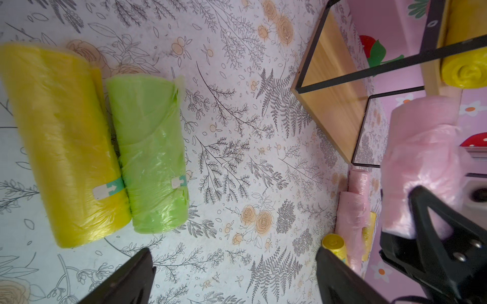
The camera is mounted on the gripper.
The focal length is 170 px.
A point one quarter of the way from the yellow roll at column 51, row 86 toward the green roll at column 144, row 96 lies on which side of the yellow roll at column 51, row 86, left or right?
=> right
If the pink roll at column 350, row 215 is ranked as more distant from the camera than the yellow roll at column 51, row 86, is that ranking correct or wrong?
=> correct
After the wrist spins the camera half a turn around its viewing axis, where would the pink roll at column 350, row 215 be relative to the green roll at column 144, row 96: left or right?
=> left
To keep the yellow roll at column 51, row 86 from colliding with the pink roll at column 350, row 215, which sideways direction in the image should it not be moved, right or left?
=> right
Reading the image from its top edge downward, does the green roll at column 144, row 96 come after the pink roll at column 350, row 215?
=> no
